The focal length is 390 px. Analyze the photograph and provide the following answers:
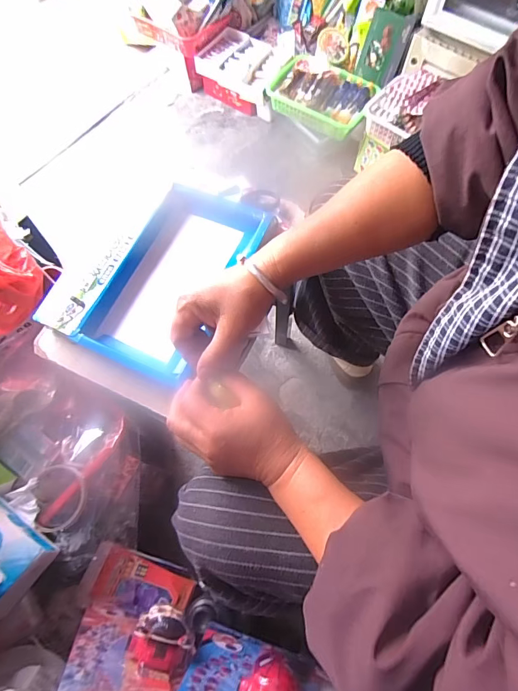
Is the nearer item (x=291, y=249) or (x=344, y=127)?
(x=291, y=249)

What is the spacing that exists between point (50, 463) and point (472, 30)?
123.5 centimetres

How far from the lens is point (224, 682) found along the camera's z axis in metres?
0.387

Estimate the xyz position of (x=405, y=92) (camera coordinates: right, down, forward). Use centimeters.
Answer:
(35.6, -61.6, 95.0)

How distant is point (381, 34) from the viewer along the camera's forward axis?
1.002 metres

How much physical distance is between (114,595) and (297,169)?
1.104 meters

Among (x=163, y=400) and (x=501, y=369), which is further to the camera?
(x=163, y=400)

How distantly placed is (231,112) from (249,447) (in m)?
1.204

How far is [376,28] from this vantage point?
99.4cm

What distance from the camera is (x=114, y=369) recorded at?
1.448 ft

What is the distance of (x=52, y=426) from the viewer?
1.836 ft

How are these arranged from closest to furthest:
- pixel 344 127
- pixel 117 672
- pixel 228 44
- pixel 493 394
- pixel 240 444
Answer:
1. pixel 493 394
2. pixel 240 444
3. pixel 117 672
4. pixel 344 127
5. pixel 228 44

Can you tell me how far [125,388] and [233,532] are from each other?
19.9 cm

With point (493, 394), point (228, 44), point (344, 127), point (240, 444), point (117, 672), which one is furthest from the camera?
point (228, 44)

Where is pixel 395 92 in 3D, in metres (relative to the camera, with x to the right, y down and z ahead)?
(0.335, -0.623, 0.961)

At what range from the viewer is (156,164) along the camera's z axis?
1.457 m

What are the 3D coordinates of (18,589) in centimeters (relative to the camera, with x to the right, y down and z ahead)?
(-27.2, 27.5, 44.2)

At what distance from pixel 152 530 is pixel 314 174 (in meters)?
1.000

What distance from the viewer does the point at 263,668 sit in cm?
35.6

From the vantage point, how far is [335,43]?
108.2 cm

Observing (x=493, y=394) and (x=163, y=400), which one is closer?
(x=493, y=394)

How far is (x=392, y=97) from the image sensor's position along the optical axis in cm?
95.9

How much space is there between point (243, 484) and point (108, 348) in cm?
21.0
